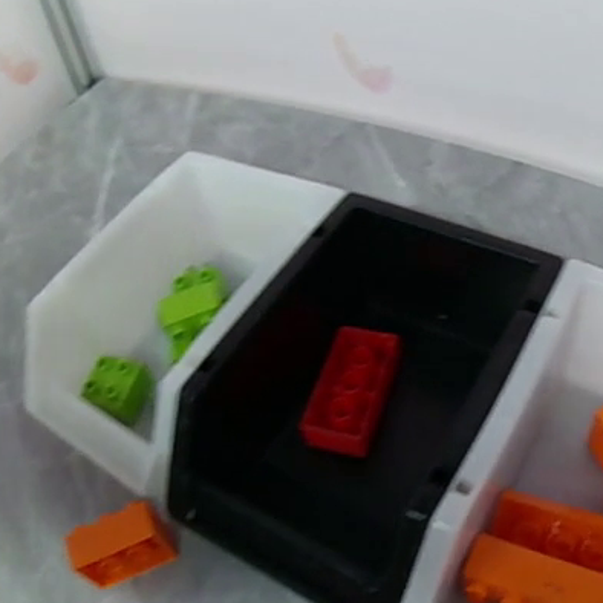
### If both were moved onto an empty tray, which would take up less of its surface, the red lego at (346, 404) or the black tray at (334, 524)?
the red lego

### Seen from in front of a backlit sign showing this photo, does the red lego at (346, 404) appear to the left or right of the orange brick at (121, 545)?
right

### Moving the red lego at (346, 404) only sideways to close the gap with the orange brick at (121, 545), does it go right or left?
left

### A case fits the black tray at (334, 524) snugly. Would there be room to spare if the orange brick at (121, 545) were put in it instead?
yes

